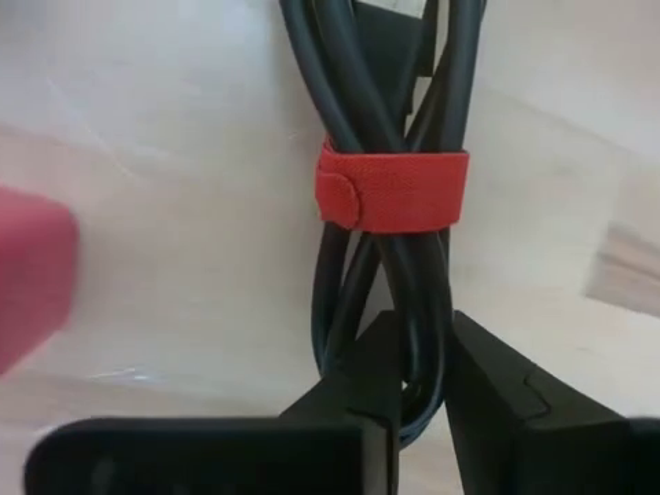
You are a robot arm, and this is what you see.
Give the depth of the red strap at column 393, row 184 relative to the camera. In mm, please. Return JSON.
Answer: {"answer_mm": 78}
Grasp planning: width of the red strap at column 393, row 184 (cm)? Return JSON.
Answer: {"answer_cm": 1.4}
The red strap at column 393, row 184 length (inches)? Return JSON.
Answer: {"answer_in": 1.1}
